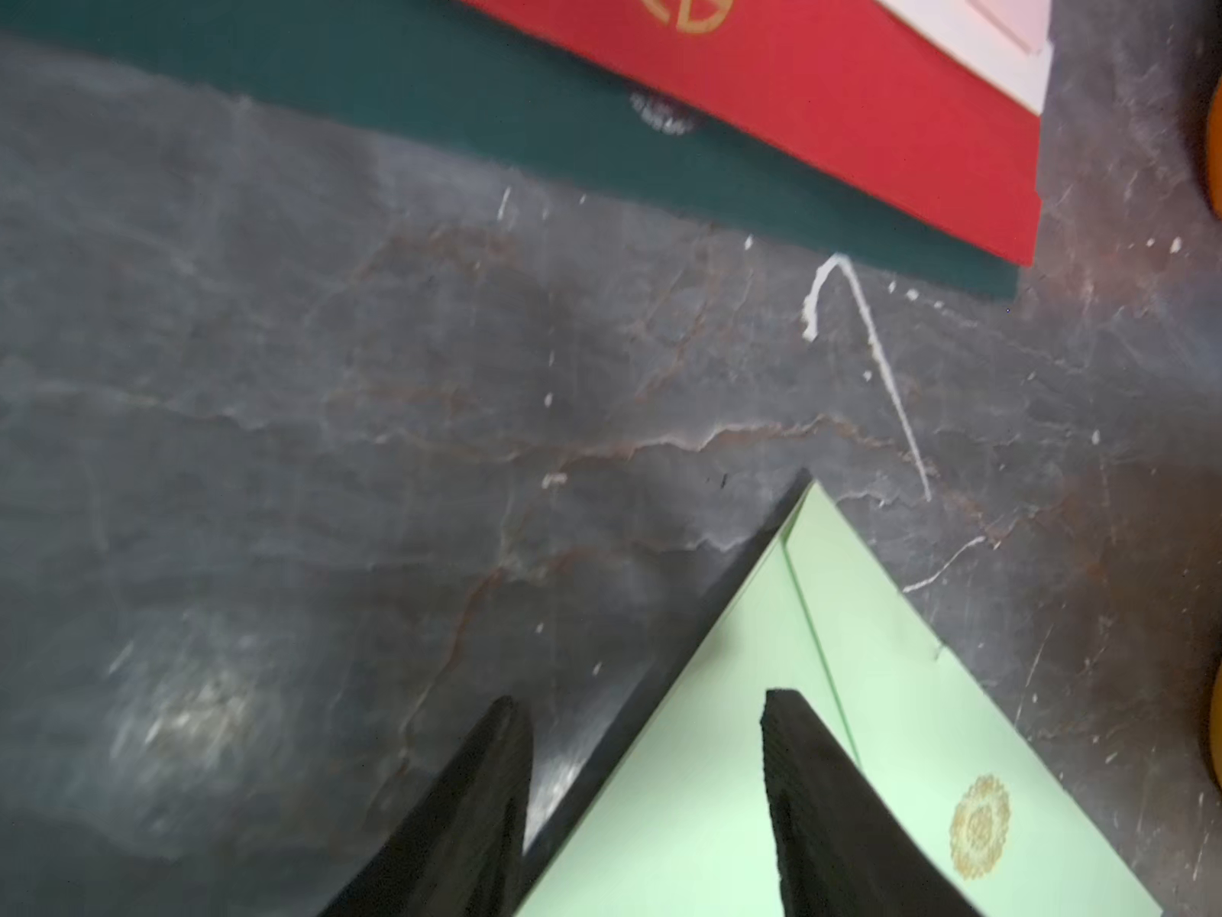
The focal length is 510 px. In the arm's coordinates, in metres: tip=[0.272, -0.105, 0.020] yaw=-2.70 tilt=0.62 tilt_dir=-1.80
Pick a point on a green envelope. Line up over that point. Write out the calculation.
Green envelope: pixel (670, 848)
Spot straight below the gripper: (623, 701)
Error right in the picture ≈ 0.011 m
Error up in the picture ≈ -0.032 m
Picture right, in the arm's axes = (cos(yaw), sin(yaw)) = (cos(-2.70), sin(-2.70)) = (-0.904, -0.427)
Picture up, in the arm's axes = (-sin(yaw), cos(yaw)) = (0.427, -0.904)
Move = error right × picture right + error up × picture up = 0.011 × (-0.904, -0.427) + (-0.032) × (0.427, -0.904) = (-0.024, 0.024) m
Goal = tip + move = (0.272, -0.105) + (-0.024, 0.024) = (0.248, -0.081) m
Distance to move = √((-0.024)² + 0.024²) = 0.034 m
Lined up before moving (within 0.02 m)? 0.034 ≥ 0.02, so no
